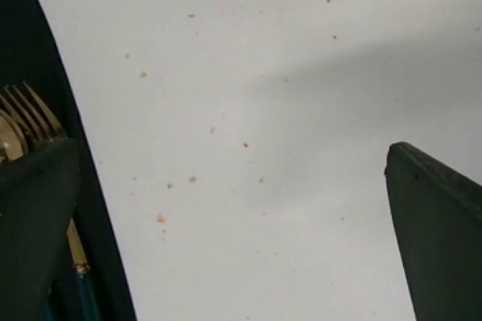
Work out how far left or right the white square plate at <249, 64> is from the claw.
Right: 0.4cm
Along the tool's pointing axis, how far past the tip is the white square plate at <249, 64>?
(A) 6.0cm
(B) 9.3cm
B
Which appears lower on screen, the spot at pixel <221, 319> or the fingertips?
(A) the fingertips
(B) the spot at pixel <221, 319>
B
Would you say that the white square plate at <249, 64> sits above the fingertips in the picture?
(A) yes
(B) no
A
